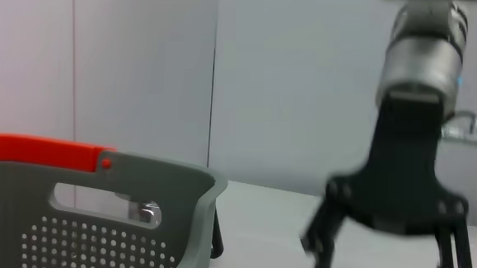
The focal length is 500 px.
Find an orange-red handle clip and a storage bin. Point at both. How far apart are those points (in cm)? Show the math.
Orange-red handle clip: pixel (53, 151), depth ≈ 44.6 cm
Storage bin: pixel (124, 266), depth ≈ 45.0 cm
Offset in the image plane ≈ 12.0 cm
Depth offset = 45.0 - 44.6 = 0.4 cm
Total distance = √(offset in the image plane² + depth offset²) = √(12.0² + 0.4²) = 12.0 cm
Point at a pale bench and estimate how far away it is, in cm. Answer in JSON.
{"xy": [264, 266], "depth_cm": 64.1}
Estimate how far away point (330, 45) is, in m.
0.90
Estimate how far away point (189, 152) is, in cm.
94.4
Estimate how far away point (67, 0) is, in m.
0.57
